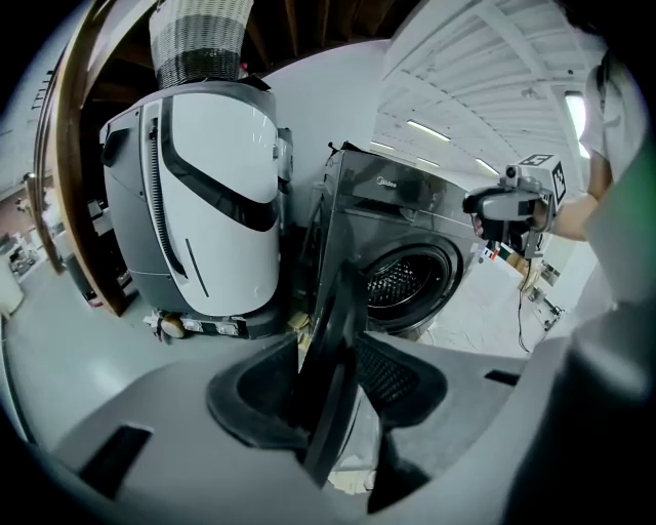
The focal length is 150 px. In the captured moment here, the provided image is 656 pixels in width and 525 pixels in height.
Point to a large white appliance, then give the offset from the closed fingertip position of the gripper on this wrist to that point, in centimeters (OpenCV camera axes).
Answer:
(204, 195), offset (-34.7, -23.3, 23.6)

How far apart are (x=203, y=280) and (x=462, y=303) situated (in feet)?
8.08

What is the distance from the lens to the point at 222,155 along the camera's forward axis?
32.6 cm

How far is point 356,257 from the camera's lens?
0.41 meters

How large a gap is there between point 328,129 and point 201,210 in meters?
1.59

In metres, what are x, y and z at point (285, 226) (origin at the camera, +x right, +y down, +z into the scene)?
(-0.351, -0.291, 1.287)

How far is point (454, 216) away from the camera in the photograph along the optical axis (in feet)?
1.14

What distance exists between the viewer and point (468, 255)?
0.42 meters

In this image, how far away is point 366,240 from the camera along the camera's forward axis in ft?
1.26

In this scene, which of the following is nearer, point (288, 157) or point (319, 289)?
point (319, 289)

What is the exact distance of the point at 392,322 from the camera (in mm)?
638

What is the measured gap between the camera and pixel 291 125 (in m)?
1.23

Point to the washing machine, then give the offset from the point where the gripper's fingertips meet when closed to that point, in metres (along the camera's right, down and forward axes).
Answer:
(410, 221), offset (0.204, -0.149, 0.245)

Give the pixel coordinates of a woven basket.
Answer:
[200, 40]

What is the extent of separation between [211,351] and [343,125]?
215.9 cm

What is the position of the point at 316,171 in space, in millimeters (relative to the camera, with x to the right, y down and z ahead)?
(-109, -948, 1526)

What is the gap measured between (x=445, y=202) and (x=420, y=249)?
14.6 centimetres

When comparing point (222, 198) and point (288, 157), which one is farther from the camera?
point (288, 157)

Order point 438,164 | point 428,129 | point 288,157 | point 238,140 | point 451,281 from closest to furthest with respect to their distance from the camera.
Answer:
point 238,140 → point 451,281 → point 288,157 → point 428,129 → point 438,164

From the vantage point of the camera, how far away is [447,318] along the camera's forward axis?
1.38 metres
